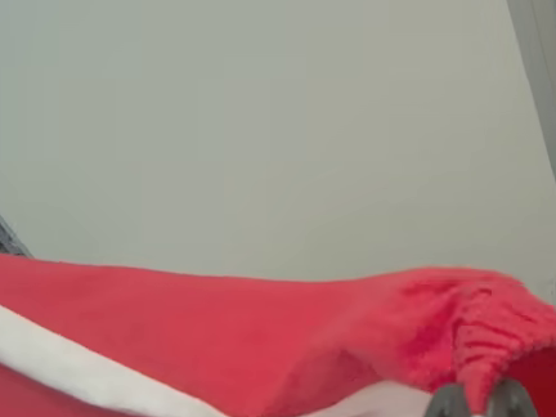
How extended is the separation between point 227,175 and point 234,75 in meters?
0.130

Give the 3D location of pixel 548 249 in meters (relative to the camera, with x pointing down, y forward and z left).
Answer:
(0.031, 0.569, -0.250)

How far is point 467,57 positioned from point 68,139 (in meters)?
0.632

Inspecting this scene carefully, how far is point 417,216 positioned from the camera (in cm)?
66.2

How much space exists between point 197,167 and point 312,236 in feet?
0.569

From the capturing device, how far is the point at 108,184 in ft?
3.304

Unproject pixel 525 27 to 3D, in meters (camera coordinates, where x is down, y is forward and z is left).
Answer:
(-0.148, 0.515, -0.195)

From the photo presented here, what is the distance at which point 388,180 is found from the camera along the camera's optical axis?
67.0 cm

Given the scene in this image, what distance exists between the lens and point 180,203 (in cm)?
91.9

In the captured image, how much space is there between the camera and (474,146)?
1.918ft

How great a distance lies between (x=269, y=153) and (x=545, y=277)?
341mm

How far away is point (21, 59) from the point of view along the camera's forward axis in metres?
0.993

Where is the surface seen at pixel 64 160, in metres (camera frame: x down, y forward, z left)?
(-0.059, 1.046, 0.285)

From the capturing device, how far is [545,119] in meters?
0.528

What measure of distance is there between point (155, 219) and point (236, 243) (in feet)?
0.485

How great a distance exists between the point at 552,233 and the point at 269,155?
338 millimetres

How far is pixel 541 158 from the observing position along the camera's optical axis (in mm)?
542

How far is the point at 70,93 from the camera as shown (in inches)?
37.84
